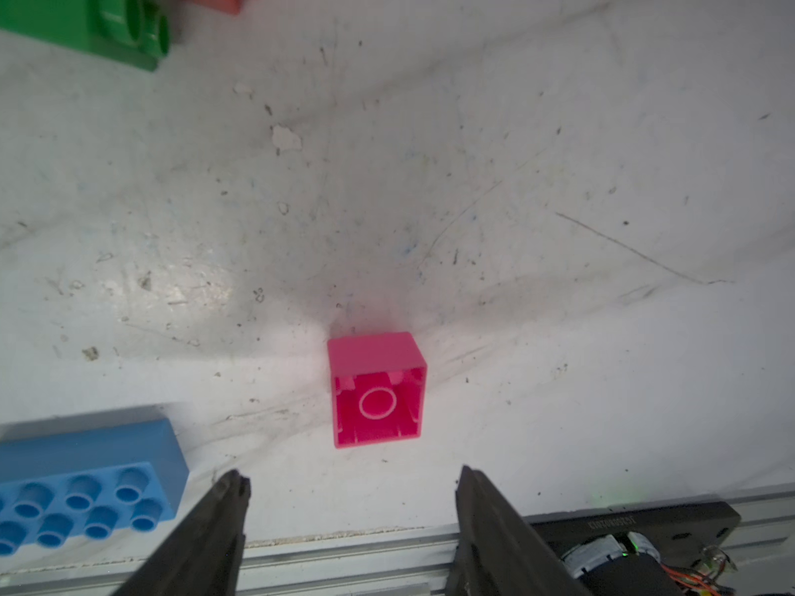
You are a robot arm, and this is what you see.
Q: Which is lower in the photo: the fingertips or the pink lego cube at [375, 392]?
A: the fingertips
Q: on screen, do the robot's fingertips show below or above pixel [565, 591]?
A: above
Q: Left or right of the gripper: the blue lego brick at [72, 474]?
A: left
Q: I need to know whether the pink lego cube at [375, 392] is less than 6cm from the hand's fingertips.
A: yep
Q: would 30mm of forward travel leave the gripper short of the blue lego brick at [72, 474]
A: nope
